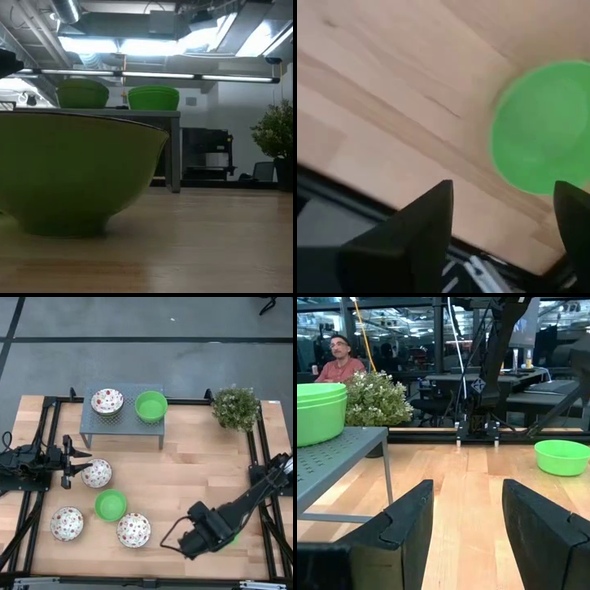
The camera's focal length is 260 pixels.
How far apart are the bowl at (559, 126) and the point at (551, 278) in real space, point to point? Tell me briefly.
Answer: I'd say 20.5 centimetres.
Give the depth of the bowl at (559, 126) relative to the camera. Tell me briefly.
Answer: 24.2 centimetres, roughly.
Estimate depth: the point at (392, 149). Tell me briefly.
Answer: 26.4 centimetres or so.
If I'm looking through this camera, how far away is the point at (504, 246)? Tell me briefly.
Answer: I'd estimate 30.4 centimetres.
Of the point at (489, 64) and the point at (551, 278), which is a longer way from the camera? Tell me briefly.
Answer: Looks like the point at (551, 278).
Can you tell me whether the point at (425, 99) or the point at (436, 241) is closer to the camera? Tell me briefly.
Answer: The closer one is the point at (436, 241).
In this picture, how far from the camera is the point at (461, 244)? Tell me briefly.
Answer: Somewhere near 30.4 centimetres.
